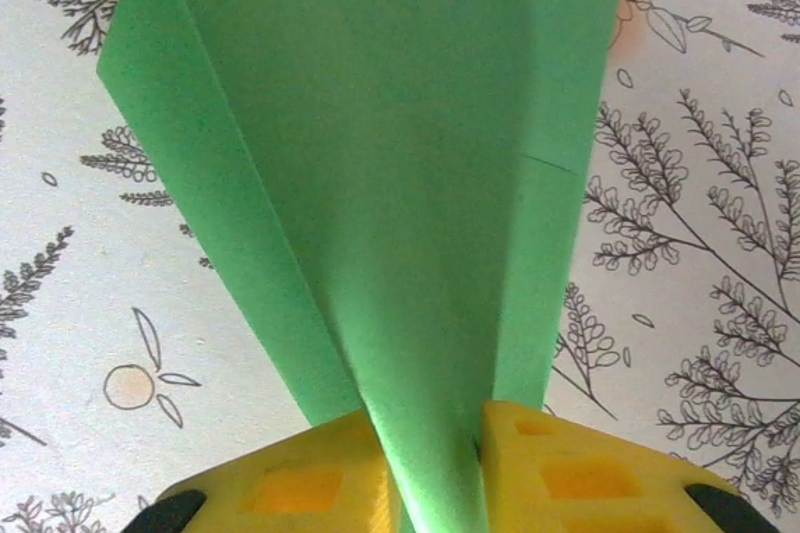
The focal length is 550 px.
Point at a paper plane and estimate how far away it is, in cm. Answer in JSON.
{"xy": [388, 123], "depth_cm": 10.3}
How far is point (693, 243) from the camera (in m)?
0.113
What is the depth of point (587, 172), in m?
0.112
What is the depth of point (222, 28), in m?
0.100
